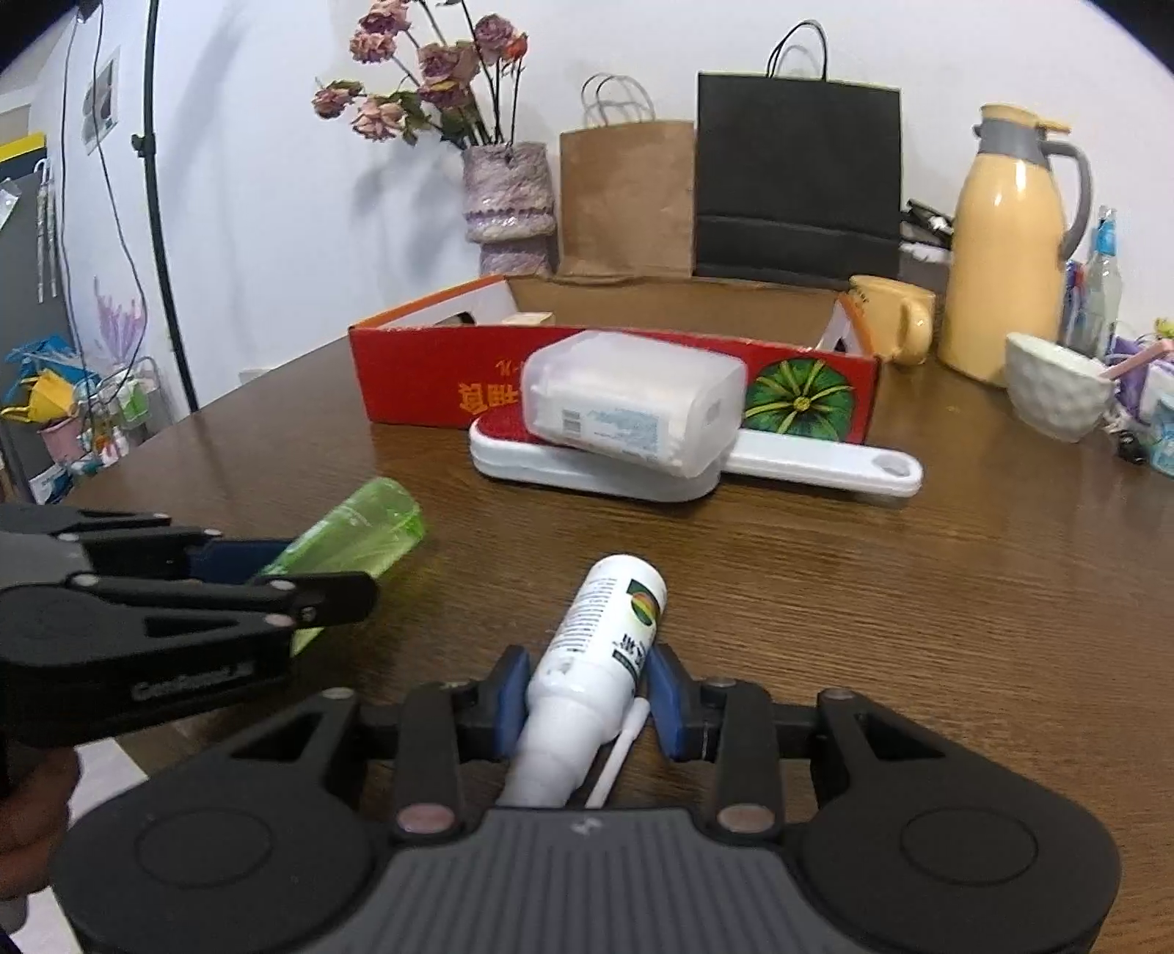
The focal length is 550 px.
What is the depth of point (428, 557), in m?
0.23
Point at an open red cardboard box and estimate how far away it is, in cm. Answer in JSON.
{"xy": [441, 375], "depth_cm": 32.4}
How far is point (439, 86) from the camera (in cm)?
49.7
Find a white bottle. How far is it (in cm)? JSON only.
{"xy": [599, 661], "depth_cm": 13.1}
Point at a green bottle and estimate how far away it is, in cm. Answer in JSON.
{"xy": [353, 533], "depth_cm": 18.9}
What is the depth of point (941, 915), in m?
0.04
